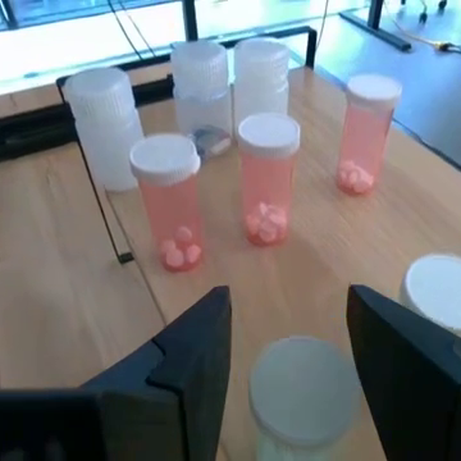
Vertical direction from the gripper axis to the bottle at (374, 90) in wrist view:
up
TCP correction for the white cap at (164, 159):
left 5 centimeters; up 2 centimeters
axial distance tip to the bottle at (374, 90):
12 centimeters
